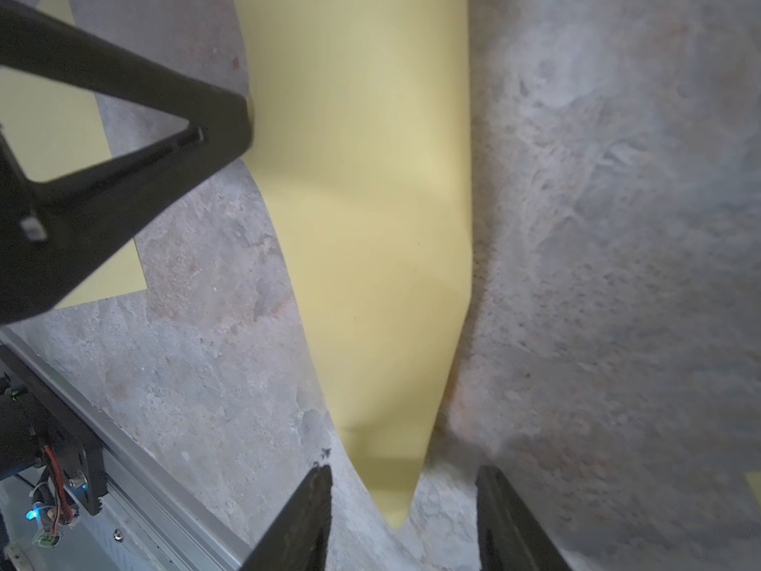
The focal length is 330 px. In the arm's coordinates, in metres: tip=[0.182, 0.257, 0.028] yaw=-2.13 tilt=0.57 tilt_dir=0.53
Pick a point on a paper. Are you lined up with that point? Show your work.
Paper: at (355, 42)
Going straight down, the gripper lands at: (426, 452)
Gap right in the picture ≈ -0.022 m
Gap up in the picture ≈ 0.111 m
Picture right, in the arm's axes = (cos(yaw), sin(yaw)) = (cos(-2.13), sin(-2.13)) = (-0.531, -0.848)
Picture up, in the arm's axes = (-sin(yaw), cos(yaw)) = (0.848, -0.531)
Move = gap right × picture right + gap up × picture up = -0.022 × (-0.531, -0.848) + 0.111 × (0.848, -0.531) = (0.106, -0.040) m
Target = tip + move = (0.182, 0.257) + (0.106, -0.040) = (0.288, 0.217) m
Length of the move = √(0.106² + (-0.040)²) = 0.113 m
Lined up (within 0.02 m)? 0.113 ≥ 0.02, so no
